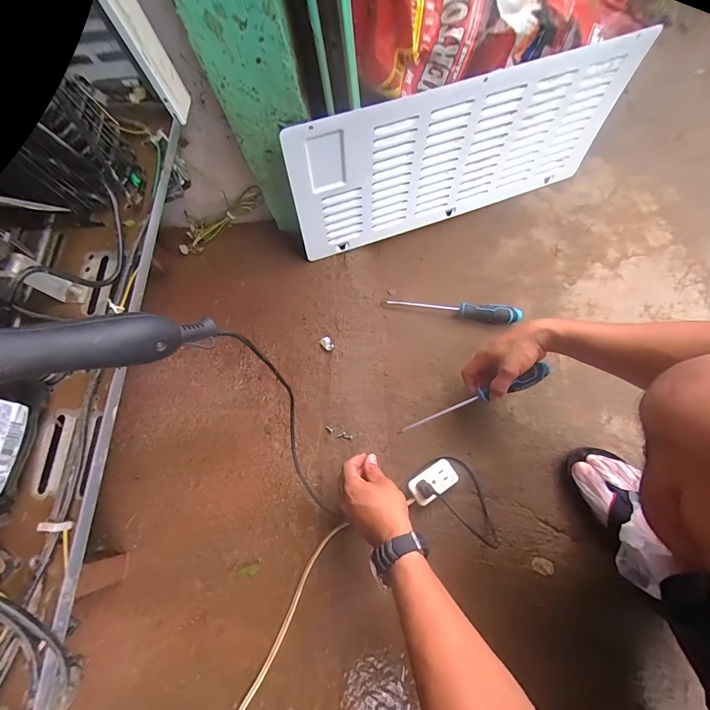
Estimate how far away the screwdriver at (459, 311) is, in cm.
65.6
